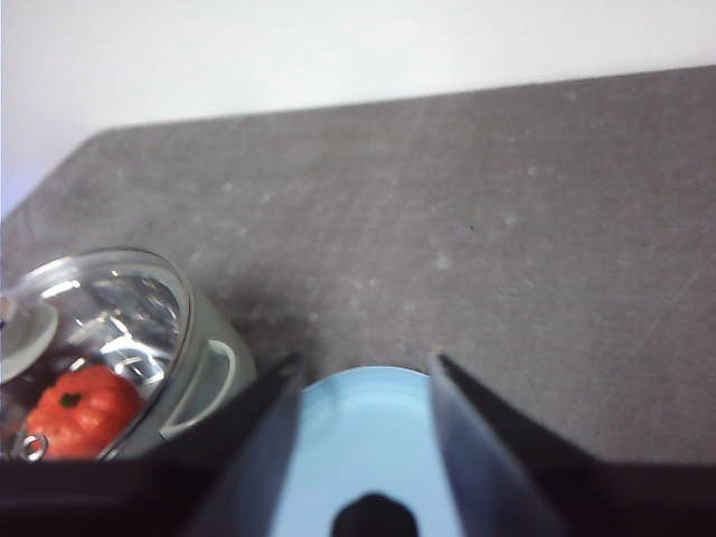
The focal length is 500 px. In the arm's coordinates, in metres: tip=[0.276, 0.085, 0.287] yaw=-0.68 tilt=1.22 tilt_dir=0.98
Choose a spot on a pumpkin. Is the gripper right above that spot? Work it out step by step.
Pumpkin: pixel (82, 413)
Spot straight below the gripper: below the image
Gap right in the image ≈ -0.252 m
Gap up in the image ≈ 0.120 m
Image right, in the arm's axes = (cos(yaw), sin(yaw)) = (cos(-0.68), sin(-0.68)) = (0.778, -0.629)
Image up, in the arm's axes = (-sin(yaw), cos(yaw)) = (0.629, 0.778)
Move = gap right × image right + gap up × image up = -0.252 × (0.778, -0.629) + 0.120 × (0.629, 0.778) = (-0.121, 0.252) m
New position = tip + move = (0.276, 0.085) + (-0.121, 0.252) = (0.155, 0.337) m
Length of the move = √((-0.121)² + 0.252²) = 0.280 m
Lined up (within 0.02 m)? 0.280 ≥ 0.02, so no
